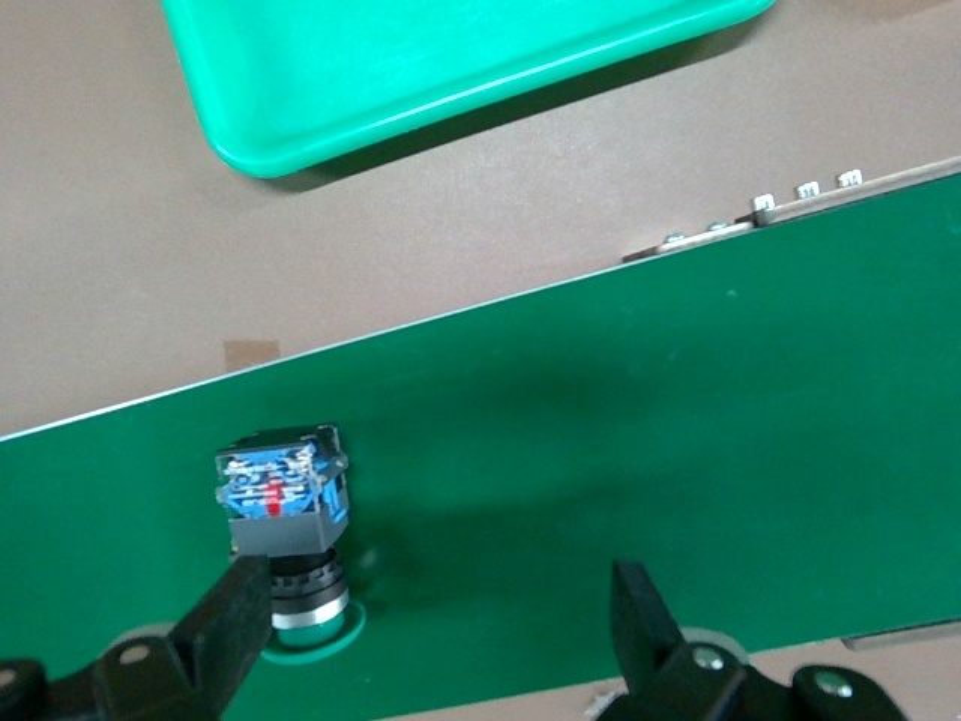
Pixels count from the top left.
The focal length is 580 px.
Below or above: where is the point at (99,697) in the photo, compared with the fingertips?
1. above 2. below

2

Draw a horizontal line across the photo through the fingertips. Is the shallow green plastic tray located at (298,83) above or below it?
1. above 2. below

1

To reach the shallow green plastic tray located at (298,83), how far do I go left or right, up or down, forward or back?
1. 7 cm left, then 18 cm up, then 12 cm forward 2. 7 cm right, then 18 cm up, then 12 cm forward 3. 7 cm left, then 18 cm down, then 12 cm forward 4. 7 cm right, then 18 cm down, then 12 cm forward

1

